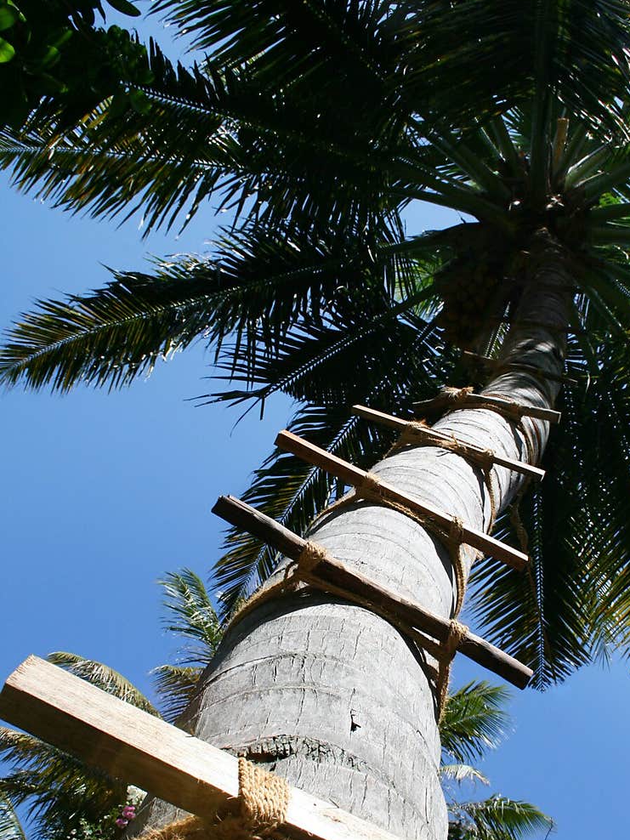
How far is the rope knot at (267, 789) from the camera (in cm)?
129.5
